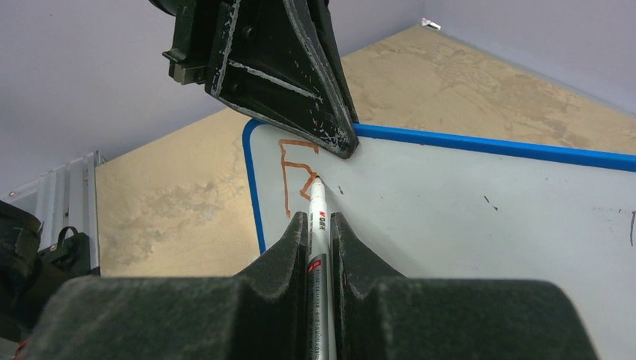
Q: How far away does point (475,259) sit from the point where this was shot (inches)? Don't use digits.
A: seven inches
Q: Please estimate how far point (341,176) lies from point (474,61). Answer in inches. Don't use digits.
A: twenty inches
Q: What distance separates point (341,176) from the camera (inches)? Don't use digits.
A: eight inches
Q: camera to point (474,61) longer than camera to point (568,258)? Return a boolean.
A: true
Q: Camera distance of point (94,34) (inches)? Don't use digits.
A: nineteen inches
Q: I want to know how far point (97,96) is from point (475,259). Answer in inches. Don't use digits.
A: twenty-four inches
